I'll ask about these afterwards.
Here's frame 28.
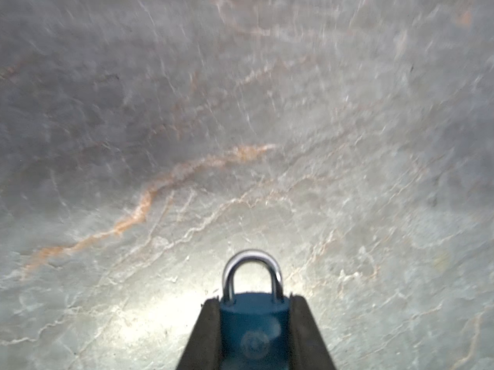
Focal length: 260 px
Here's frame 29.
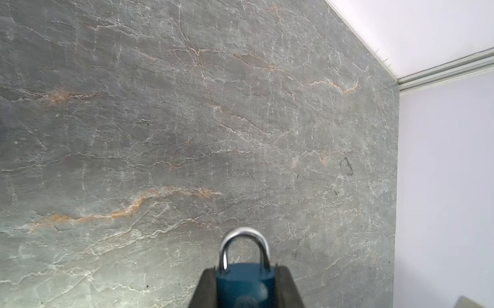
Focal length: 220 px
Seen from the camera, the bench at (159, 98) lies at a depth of 24.5 centimetres.
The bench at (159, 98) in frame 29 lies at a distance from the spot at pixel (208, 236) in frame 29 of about 16.0 centimetres.
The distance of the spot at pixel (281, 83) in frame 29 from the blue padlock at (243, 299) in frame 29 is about 33.1 centimetres.
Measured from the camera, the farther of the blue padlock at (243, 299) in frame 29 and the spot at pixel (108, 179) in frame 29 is the spot at pixel (108, 179) in frame 29.
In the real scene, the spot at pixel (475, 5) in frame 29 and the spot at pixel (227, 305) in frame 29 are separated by 68.6 centimetres, point to point.
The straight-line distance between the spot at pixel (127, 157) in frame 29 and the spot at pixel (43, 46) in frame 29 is 11.2 centimetres.
